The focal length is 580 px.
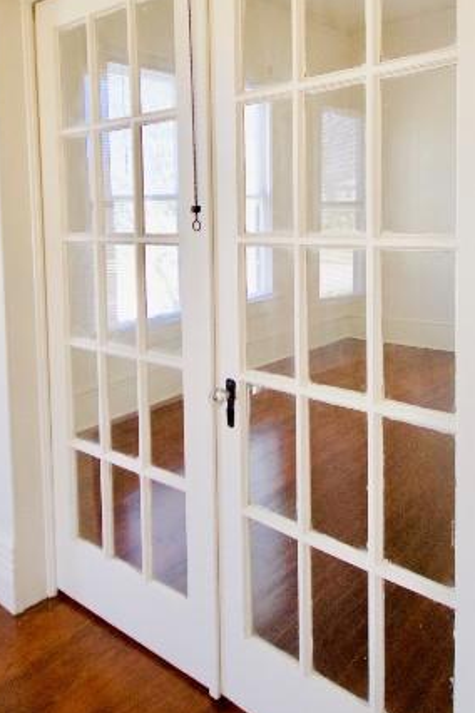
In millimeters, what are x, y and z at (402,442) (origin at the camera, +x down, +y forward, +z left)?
(180, 1344, -367)

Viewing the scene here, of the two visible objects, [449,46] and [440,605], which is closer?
[449,46]

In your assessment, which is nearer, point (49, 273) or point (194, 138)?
point (194, 138)

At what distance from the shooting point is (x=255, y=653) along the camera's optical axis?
1774mm

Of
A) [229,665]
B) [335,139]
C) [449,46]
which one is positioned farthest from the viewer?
[229,665]

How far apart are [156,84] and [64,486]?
4.83ft

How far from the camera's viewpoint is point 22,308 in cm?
209

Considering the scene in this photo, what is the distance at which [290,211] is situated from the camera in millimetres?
1403

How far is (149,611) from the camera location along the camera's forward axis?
2.06 m

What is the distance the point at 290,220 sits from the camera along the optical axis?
1.41 meters

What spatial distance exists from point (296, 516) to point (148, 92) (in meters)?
1.26

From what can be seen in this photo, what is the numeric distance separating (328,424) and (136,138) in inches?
39.7

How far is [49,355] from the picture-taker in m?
2.19

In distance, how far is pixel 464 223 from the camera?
109cm

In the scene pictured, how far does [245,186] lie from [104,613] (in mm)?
1598

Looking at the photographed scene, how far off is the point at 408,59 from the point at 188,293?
2.79ft

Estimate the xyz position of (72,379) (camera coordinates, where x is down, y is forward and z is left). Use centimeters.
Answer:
(6, 215, 59)

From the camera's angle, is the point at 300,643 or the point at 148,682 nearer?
the point at 300,643

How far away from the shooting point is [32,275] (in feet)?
6.85

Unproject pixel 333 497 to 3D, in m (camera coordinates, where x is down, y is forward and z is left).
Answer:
(0.33, 1.51, -0.24)

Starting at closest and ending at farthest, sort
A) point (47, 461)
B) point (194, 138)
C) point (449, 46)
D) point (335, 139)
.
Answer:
point (449, 46) < point (335, 139) < point (194, 138) < point (47, 461)

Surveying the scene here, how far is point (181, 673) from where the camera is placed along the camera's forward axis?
2.00 m

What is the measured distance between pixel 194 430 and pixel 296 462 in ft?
1.17
